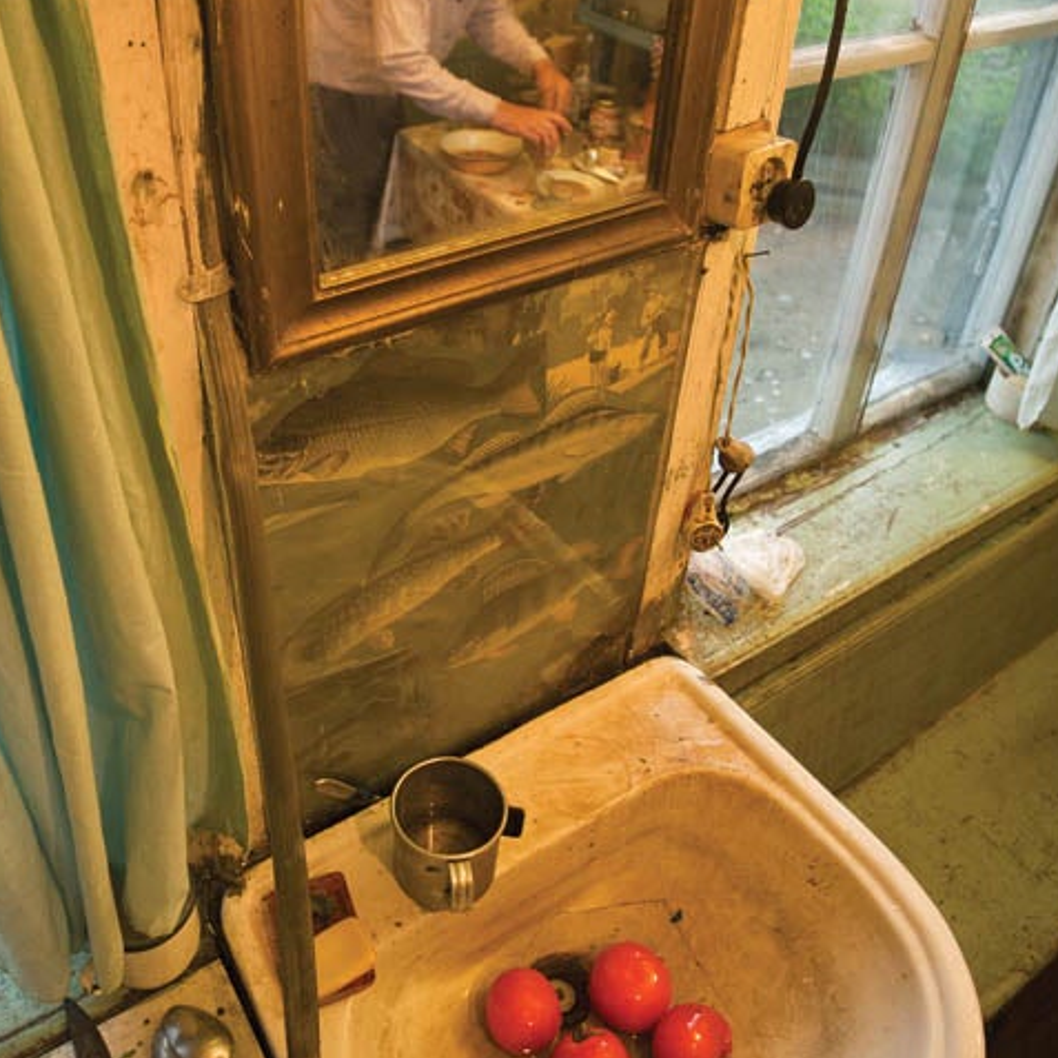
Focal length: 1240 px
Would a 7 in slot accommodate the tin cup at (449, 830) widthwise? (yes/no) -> Yes.
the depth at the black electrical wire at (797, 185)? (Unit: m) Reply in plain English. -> The estimated depth of the black electrical wire at (797, 185) from the camera is 0.769 m.
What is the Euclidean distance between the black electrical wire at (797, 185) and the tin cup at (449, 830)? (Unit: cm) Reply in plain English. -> Taking depth into account, the black electrical wire at (797, 185) and the tin cup at (449, 830) are 48.0 cm apart.
